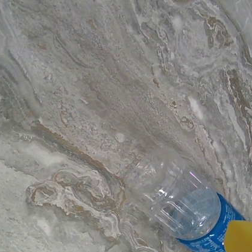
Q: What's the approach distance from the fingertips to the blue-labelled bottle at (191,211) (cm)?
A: About 11.3 centimeters, forward only.
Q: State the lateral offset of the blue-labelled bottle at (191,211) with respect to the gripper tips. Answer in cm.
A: For the blue-labelled bottle at (191,211): 8.3 centimeters right.
